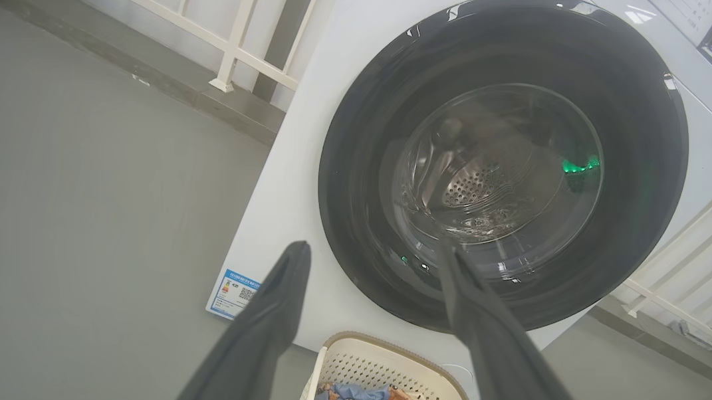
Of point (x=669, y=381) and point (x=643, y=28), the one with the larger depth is point (x=669, y=381).
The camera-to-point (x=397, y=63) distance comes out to 368 mm.
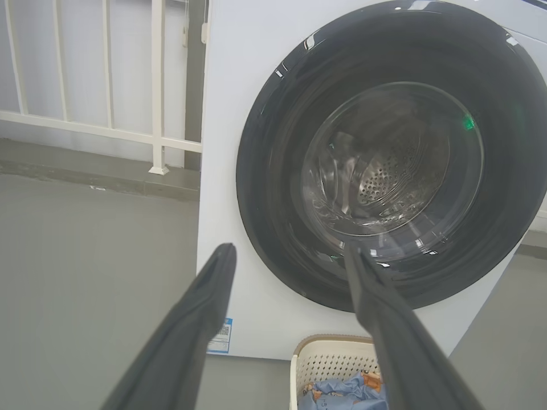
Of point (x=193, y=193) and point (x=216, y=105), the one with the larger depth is point (x=193, y=193).
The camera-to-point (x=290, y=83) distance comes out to 369 mm.
